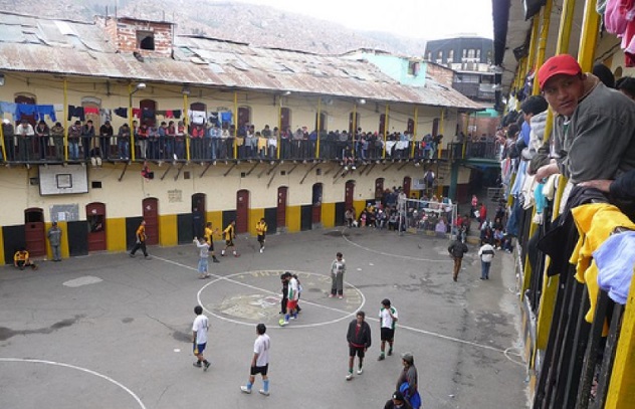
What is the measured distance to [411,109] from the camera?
35250 mm

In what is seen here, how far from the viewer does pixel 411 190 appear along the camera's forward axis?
3659 cm

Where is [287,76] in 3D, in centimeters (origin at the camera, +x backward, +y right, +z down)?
(-2866, -172, -740)

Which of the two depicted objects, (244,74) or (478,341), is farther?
(244,74)

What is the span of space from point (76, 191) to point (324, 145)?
1390 centimetres

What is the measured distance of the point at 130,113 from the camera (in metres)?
22.6

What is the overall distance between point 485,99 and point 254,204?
109ft

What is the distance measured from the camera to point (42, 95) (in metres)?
21.2

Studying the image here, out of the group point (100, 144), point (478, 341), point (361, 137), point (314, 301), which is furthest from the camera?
point (361, 137)

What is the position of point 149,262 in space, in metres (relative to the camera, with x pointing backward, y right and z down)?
(-22.36, -7.61, 2.64)

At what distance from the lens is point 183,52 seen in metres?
26.7

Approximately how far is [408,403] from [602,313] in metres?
6.89

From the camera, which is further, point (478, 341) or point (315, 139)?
point (315, 139)

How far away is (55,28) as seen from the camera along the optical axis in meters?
24.1

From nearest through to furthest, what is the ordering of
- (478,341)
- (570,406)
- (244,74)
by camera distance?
(570,406)
(478,341)
(244,74)

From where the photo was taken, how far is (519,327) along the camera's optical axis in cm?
1622

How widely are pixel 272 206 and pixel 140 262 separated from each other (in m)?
9.27

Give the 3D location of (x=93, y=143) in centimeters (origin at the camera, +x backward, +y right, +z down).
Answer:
(-2175, -984, -270)

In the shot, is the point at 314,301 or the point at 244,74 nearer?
the point at 314,301

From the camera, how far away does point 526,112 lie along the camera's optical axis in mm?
9078

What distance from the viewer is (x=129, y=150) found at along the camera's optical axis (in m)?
22.6

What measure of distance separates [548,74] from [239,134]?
954 inches

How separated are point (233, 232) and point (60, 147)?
858cm
